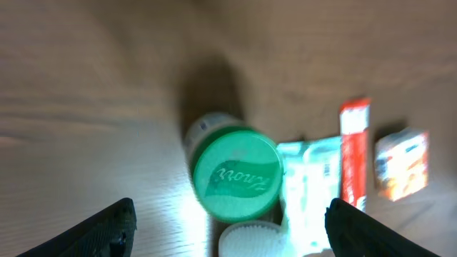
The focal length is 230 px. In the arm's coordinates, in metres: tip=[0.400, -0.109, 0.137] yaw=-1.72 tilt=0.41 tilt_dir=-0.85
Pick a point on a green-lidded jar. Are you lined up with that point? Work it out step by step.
Green-lidded jar: at (233, 158)
Going straight down, the gripper lands at: (204, 166)
Gap right in the image ≈ 0.019 m
Gap up in the image ≈ 0.005 m
Image right, in the arm's axes = (cos(yaw), sin(yaw)) = (cos(-1.72), sin(-1.72)) = (-0.149, -0.989)
Image up, in the arm's axes = (-sin(yaw), cos(yaw)) = (0.989, -0.149)
Move = gap right × image right + gap up × image up = 0.019 × (-0.149, -0.989) + 0.005 × (0.989, -0.149) = (0.002, -0.020) m
Target = tip + move = (0.400, -0.109) + (0.002, -0.020) = (0.402, -0.129) m
Distance to move = √(0.002² + (-0.020)²) = 0.02010 m
Lined up (within 0.02 m)? 0.02010 ≥ 0.02, so no
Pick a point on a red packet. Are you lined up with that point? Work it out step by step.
Red packet: at (354, 111)
Going straight down, the gripper lands at: (204, 166)
Gap right in the image ≈ 0.189 m
Gap up in the image ≈ 0.029 m
Image right, in the arm's axes = (cos(yaw), sin(yaw)) = (cos(-1.72), sin(-1.72)) = (-0.149, -0.989)
Image up, in the arm's axes = (-sin(yaw), cos(yaw)) = (0.989, -0.149)
Move = gap right × image right + gap up × image up = 0.189 × (-0.149, -0.989) + 0.029 × (0.989, -0.149) = (0.001, -0.191) m
Target = tip + move = (0.400, -0.109) + (0.001, -0.191) = (0.401, -0.300) m
Distance to move = √(0.001² + (-0.191)²) = 0.191 m
Lined up (within 0.02 m)? 0.191 ≥ 0.02, so no
